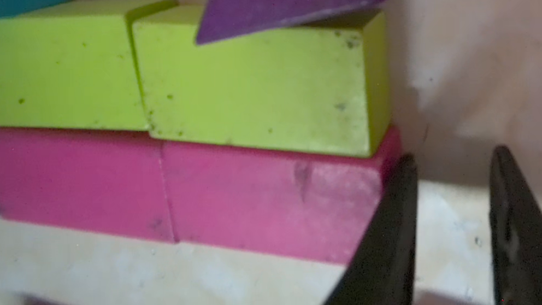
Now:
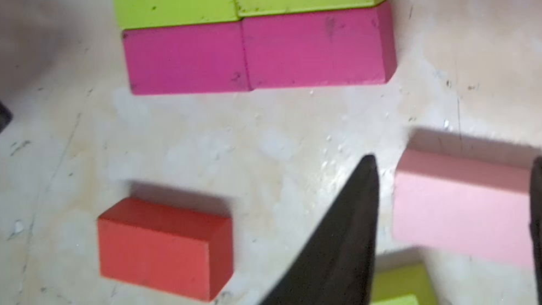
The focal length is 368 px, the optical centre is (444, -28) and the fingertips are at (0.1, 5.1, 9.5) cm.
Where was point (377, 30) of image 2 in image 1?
[373, 192]
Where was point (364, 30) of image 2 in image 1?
[353, 191]
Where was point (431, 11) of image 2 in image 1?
[459, 135]
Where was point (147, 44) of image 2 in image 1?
[16, 152]
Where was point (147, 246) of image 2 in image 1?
out of view
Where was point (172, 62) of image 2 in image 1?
[56, 184]
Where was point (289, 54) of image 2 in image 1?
[234, 205]
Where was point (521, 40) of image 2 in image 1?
out of view
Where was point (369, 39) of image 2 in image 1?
[360, 204]
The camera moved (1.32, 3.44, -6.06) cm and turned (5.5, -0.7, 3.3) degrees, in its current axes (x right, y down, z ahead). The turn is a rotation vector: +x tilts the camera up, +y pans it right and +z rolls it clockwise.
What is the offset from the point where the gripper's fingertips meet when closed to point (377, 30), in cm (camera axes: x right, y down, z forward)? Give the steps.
In image 1: (373, 192)
Lens distortion: small
With the camera's turn undone = (373, 192) rotated by (-5.5, 0.7, -3.3) degrees = (388, 246)
Shift in y = 246 - 30 = 216 px
Pixels from centre = 246 - (-28) = 274 px
Depth = (focal length * move down - pixels from centre * move ahead) / shift = (368 * 3.44 - 274 * (-6.06)) / 216 = (1265.92 - (-1660.44)) / 216 = 2926.36 / 216 = 13.5 cm
Right of the camera = (x - centre x) * depth / focal length = (377 - 444) * 13.5 / 368 = -2.5 cm
Down from the camera = (y - centre y) * depth / focal length = (30 - (-28)) * 13.5 / 368 = 2.1 cm
From the fingertips = (right, down, depth) - fingertips = (-2.5, 2.1, 13.5) - (0.1, 5.1, 9.5) = (-2.6, -3.0, 4.0) cm
Between the fingers? no
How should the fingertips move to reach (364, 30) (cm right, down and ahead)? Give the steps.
In image 1: (353, 191)
Lens distortion: small
With the camera's turn undone = (353, 191) rotated by (-5.5, 0.7, -3.3) degrees = (367, 246)
Shift in y = 246 - 30 = 216 px
Pixels from centre = 246 - (-28) = 274 px
Depth = (focal length * move down - pixels from centre * move ahead) / shift = (368 * 3.44 - 274 * (-6.06)) / 216 = (1265.92 - (-1660.44)) / 216 = 2926.36 / 216 = 13.5 cm
Right of the camera = (x - centre x) * depth / focal length = (364 - 444) * 13.5 / 368 = -2.9 cm
Down from the camera = (y - centre y) * depth / focal length = (30 - (-28)) * 13.5 / 368 = 2.1 cm
From the fingertips = (right, down, depth) - fingertips = (-2.9, 2.1, 13.5) - (0.1, 5.1, 9.5) = (-3.0, -3.0, 4.0) cm
Between the fingers? no
